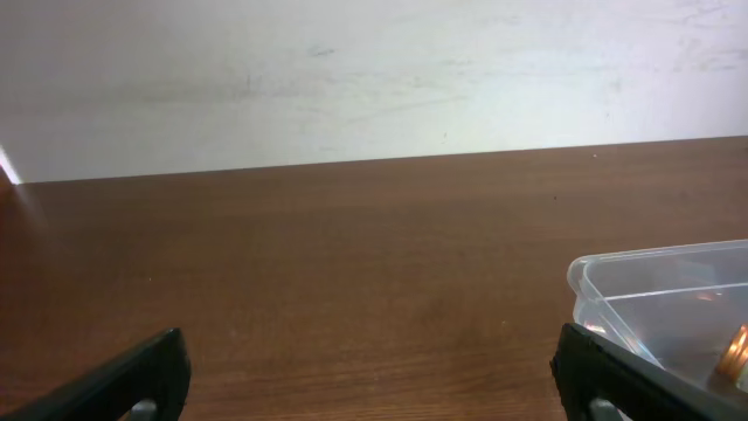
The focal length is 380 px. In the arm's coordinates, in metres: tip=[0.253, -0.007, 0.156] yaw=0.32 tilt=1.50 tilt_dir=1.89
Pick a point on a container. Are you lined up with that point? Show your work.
Container: pixel (660, 296)
Where the gripper would land if lowered vertically: below the picture
Gap right in the picture ~ 0.192 m
Gap up in the picture ~ 0.128 m
Picture right, in the arm's axes = (cos(yaw), sin(yaw)) = (cos(0.32), sin(0.32)) = (0.949, 0.315)
Picture up, in the arm's axes = (-sin(yaw), cos(yaw)) = (-0.315, 0.949)
Move = gap right * picture right + gap up * picture up = 0.192 * (0.949, 0.315) + 0.128 * (-0.315, 0.949) = (0.142, 0.182) m
Goal = tip + move = (0.253, -0.007) + (0.142, 0.182) = (0.395, 0.175) m
Length of the move = sqrt(0.142**2 + 0.182**2) = 0.231 m
Lined up (within 0.02 m)? 0.231 >= 0.02, so no
